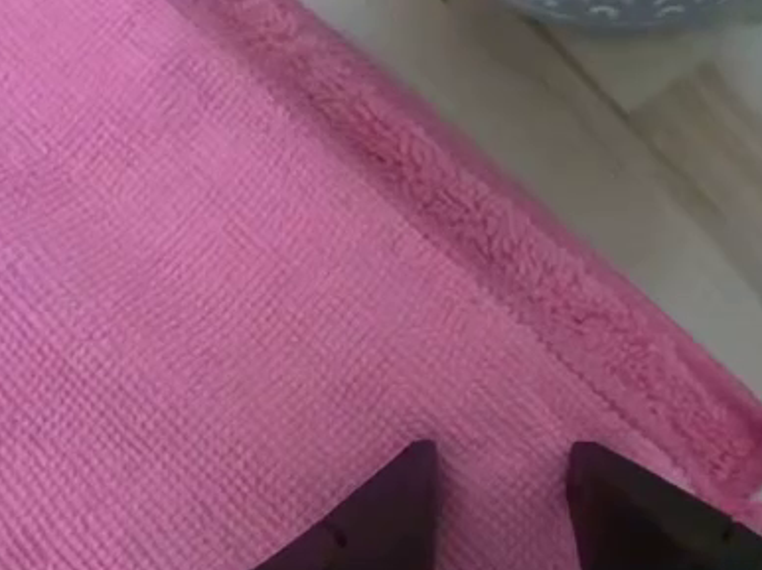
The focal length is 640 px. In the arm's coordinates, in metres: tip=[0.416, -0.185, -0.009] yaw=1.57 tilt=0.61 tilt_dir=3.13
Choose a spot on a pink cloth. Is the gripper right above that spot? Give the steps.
Pink cloth: at (184, 281)
Spot straight below the gripper: (504, 464)
Gap right in the picture ≈ -0.058 m
Gap up in the picture ≈ 0.034 m
Picture right, in the arm's axes = (cos(yaw), sin(yaw)) = (cos(1.57), sin(1.57)) = (0.001, 1.000)
Picture up, in the arm's axes = (-sin(yaw), cos(yaw)) = (-1.000, 0.001)
Move = gap right × picture right + gap up × picture up = -0.058 × (0.001, 1.000) + 0.034 × (-1.000, 0.001) = (-0.034, -0.058) m
Goal = tip + move = (0.416, -0.185) + (-0.034, -0.058) = (0.382, -0.243) m
Distance to move = √((-0.034)² + (-0.058)²) = 0.067 m
Lined up (within 0.02 m)? 0.067 ≥ 0.02, so no
